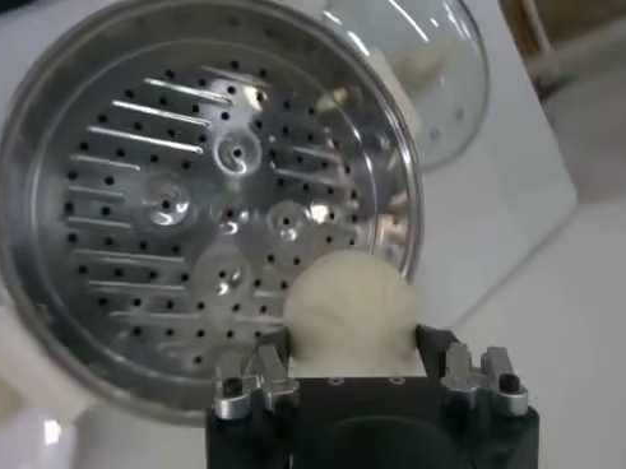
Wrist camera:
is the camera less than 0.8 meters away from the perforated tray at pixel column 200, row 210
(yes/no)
Yes.
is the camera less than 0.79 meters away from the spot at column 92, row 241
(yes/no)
Yes.
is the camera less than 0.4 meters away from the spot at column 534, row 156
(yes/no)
No.
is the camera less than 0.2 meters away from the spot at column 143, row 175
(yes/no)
No.
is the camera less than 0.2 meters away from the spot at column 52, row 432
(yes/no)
No.
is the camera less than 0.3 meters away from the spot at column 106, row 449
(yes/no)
No.
